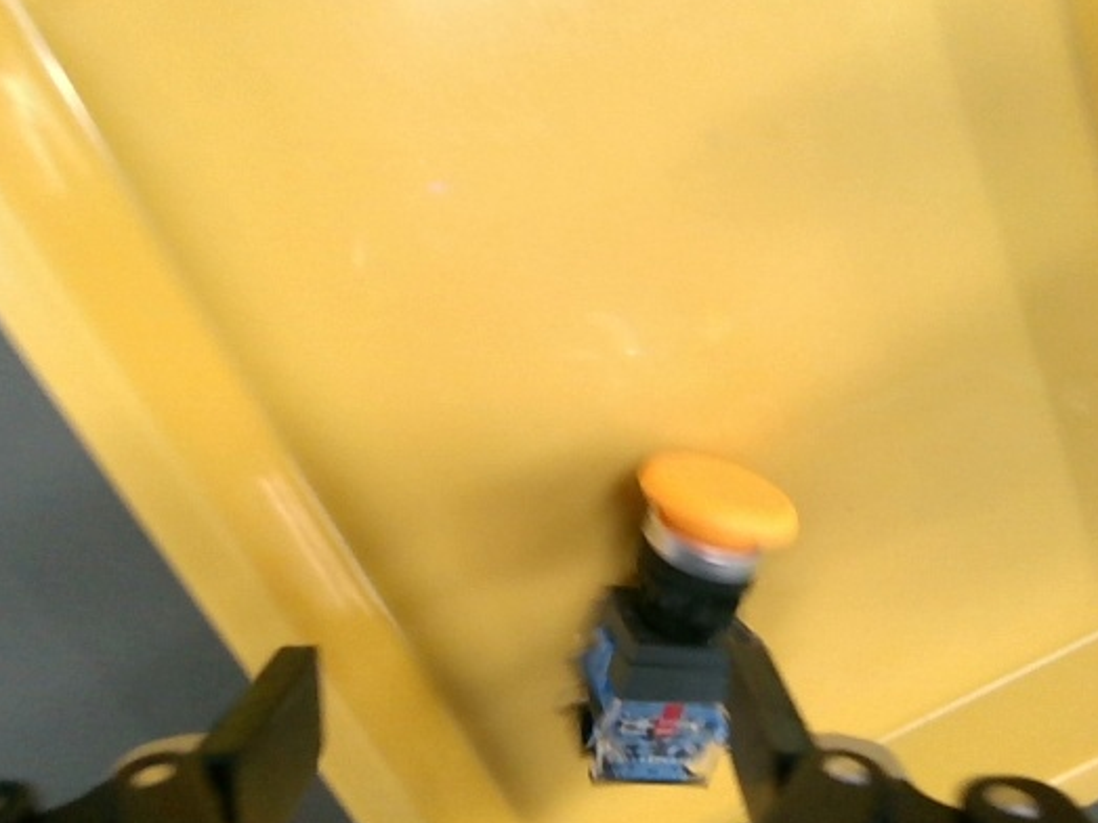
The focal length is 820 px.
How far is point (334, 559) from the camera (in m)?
0.199
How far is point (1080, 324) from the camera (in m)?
0.216
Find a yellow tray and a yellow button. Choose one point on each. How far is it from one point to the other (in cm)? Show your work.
Yellow tray: pixel (383, 215), depth ≈ 18.5 cm
Yellow button: pixel (706, 498), depth ≈ 19.0 cm
Difference in the image plane ≈ 9.9 cm
Depth difference = 19.0 - 18.5 = 0.5 cm
Distance = sqrt(difference in the image plane^2 + depth difference^2) = sqrt(9.9^2 + 0.5^2) = 9.9 cm
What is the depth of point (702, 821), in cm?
24.4
